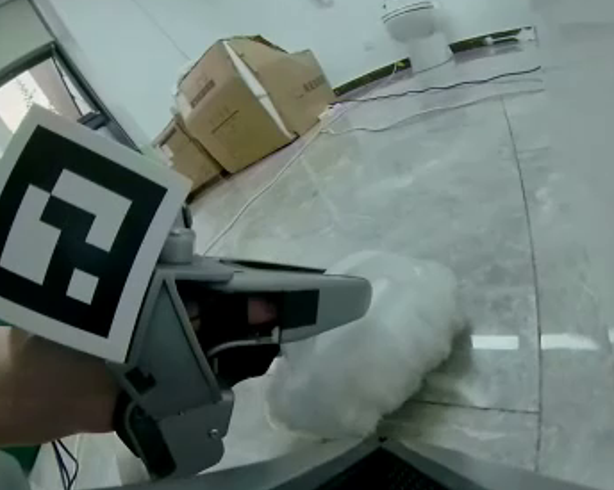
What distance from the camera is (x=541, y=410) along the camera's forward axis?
0.104 m

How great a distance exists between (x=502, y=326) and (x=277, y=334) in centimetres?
16.8

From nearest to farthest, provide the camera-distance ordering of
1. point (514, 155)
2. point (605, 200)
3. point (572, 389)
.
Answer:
point (572, 389) → point (605, 200) → point (514, 155)

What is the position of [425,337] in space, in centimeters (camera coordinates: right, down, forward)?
(7.8, 6.1, 15.9)

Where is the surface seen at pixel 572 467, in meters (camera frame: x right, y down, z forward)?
(0.142, 0.119, 0.068)

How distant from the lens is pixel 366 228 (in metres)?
0.390

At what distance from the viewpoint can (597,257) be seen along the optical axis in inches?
5.87

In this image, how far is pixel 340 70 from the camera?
2.532m

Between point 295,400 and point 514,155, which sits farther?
point 514,155

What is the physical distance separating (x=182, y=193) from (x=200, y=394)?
0.080 metres

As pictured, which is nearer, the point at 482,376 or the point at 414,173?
the point at 482,376

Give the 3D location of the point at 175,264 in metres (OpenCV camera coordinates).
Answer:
(-0.053, 0.006, 0.109)

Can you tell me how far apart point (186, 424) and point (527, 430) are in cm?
19.8

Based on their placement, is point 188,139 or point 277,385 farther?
point 188,139

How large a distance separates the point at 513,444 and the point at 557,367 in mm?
63

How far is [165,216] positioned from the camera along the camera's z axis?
0.090 metres

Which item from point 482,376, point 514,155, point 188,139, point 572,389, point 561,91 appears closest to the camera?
point 572,389

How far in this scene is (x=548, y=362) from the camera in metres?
0.122

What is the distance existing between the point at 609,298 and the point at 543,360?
0.260 ft

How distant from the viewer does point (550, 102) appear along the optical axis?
41.8 centimetres

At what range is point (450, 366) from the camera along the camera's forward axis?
6.59 inches

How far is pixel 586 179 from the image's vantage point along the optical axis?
218mm

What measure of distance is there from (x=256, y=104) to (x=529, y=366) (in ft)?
5.155
